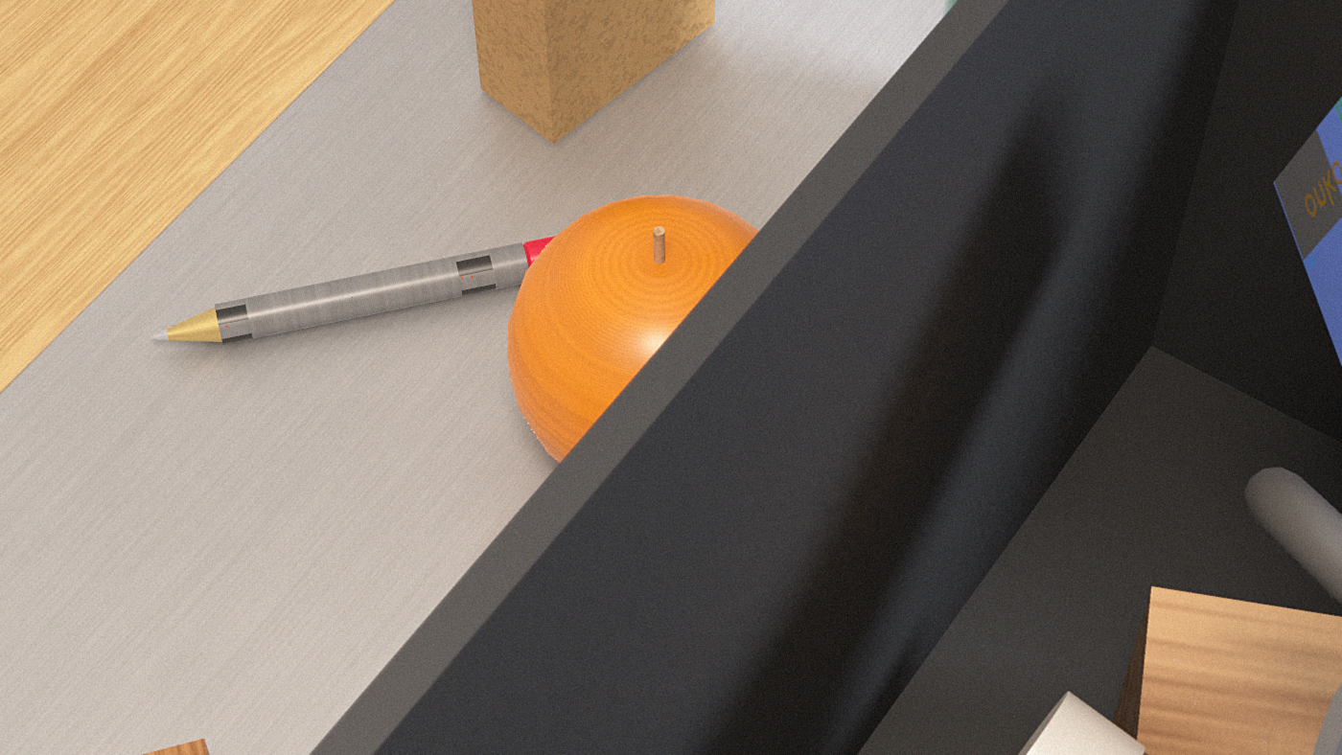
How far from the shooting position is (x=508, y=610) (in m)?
0.323

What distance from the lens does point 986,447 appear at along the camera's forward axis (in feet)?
1.680

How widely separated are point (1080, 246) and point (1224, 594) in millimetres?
114

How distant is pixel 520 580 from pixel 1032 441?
24.7 centimetres

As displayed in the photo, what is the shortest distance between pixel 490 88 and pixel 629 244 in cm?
12.5

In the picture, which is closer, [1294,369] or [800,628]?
[800,628]

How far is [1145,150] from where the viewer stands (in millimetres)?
506

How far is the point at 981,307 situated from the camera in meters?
0.454

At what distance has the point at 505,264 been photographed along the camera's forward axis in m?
0.619

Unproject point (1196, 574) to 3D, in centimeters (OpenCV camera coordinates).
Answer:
(12.1, 4.5, 57.3)

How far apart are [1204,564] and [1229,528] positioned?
0.48 inches

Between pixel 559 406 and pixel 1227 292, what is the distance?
16.0 centimetres

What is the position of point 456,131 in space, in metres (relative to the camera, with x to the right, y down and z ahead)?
(-0.057, -0.065, 0.657)

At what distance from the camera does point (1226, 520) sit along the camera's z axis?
58.2 cm

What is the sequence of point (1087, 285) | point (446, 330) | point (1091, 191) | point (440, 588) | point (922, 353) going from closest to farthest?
point (922, 353) < point (1091, 191) < point (1087, 285) < point (440, 588) < point (446, 330)

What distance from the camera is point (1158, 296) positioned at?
0.590 metres

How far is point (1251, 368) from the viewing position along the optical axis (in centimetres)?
59.5

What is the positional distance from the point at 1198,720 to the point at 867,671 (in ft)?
0.231

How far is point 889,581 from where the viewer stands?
0.495m

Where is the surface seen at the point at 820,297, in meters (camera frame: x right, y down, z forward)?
(0.022, -0.012, 0.371)

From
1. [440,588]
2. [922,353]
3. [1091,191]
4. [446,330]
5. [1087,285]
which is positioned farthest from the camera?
[446,330]

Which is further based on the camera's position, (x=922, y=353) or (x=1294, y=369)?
(x=1294, y=369)
